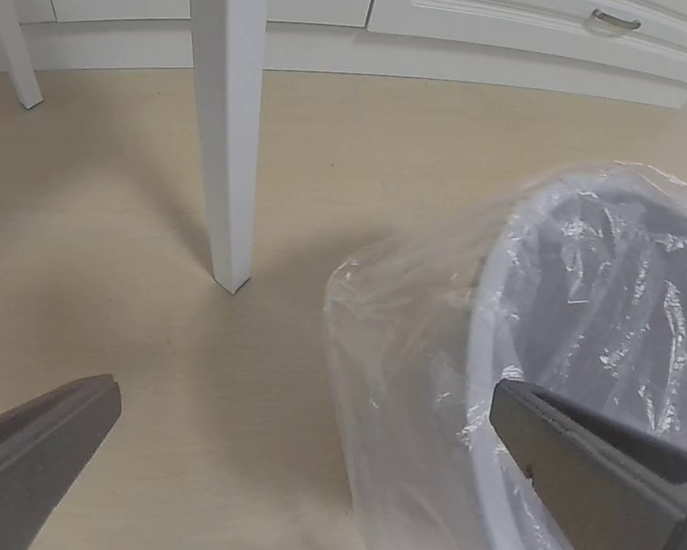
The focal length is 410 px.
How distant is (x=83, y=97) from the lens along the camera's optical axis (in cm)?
43.7

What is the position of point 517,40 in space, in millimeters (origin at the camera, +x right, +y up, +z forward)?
(266, 331, 522)

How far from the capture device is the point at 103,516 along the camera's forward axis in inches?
10.77

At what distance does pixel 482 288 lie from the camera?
0.147m

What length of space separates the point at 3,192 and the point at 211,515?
15.21 inches

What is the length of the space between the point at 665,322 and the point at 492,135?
41.0cm

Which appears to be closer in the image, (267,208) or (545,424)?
(545,424)

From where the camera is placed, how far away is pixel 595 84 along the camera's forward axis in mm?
640

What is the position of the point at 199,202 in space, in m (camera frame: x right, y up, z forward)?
(-0.151, 0.073, 0.410)

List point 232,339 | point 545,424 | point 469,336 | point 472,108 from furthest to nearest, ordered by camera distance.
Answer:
point 472,108
point 232,339
point 469,336
point 545,424

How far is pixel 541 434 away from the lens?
0.079m

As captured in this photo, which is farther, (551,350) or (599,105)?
(599,105)

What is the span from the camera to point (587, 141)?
0.605m

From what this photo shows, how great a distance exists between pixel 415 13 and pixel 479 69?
0.556 feet

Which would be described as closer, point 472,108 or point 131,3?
point 131,3

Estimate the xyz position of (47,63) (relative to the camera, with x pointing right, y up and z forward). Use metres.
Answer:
(-0.410, 0.276, 0.430)

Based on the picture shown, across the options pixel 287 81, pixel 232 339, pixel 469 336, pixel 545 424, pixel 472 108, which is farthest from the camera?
pixel 472 108

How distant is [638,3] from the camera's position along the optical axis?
18.58 inches

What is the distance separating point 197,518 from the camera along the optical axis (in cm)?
29.2

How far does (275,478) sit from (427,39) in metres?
0.552

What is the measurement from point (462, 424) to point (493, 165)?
1.549 ft

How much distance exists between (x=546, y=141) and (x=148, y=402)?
0.618m

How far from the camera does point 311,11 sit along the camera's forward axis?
440 mm
